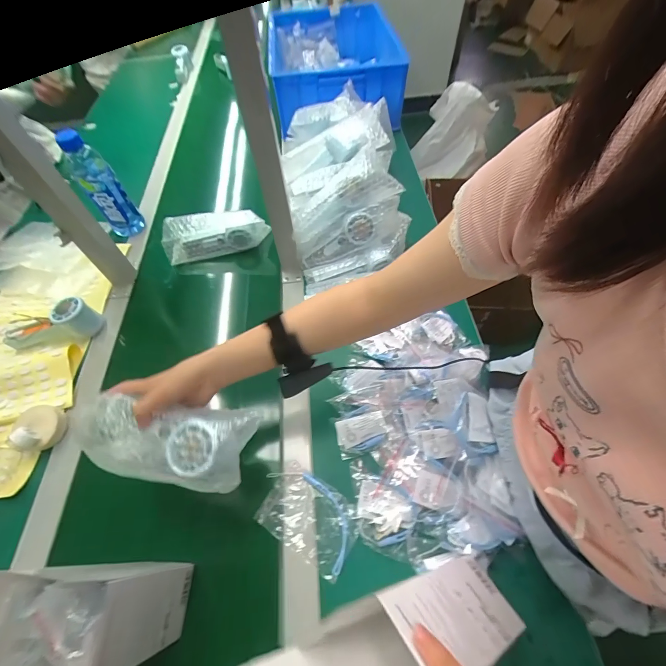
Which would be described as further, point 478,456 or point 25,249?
point 25,249

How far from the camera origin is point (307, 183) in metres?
0.61

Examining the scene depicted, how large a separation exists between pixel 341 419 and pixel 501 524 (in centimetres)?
23.7

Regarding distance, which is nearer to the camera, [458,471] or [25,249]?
[458,471]

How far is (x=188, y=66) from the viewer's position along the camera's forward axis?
101.6 centimetres

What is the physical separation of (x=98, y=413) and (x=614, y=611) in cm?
71.6

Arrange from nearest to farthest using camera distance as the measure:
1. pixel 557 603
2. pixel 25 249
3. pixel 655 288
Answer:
pixel 655 288
pixel 557 603
pixel 25 249

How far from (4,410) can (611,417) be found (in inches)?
30.12

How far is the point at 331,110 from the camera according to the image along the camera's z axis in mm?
784

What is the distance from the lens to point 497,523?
1.351ft

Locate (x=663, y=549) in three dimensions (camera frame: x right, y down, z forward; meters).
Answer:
(0.172, 0.113, 0.175)

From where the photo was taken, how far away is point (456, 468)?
0.45 m

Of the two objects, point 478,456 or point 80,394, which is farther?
point 80,394

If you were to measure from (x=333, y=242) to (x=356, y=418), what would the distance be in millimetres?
323

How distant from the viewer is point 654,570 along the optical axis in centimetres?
18.4

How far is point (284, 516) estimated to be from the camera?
1.464ft

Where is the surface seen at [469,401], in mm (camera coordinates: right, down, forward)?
(196, 98, 482)

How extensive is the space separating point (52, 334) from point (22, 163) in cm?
27.9

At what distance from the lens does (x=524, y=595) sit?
38.8 centimetres

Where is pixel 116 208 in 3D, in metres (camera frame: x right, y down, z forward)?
(-0.438, -0.253, 0.682)

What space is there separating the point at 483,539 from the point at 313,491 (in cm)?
21.6

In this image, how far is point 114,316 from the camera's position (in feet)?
2.10

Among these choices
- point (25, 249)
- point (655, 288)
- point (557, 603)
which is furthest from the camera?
point (25, 249)
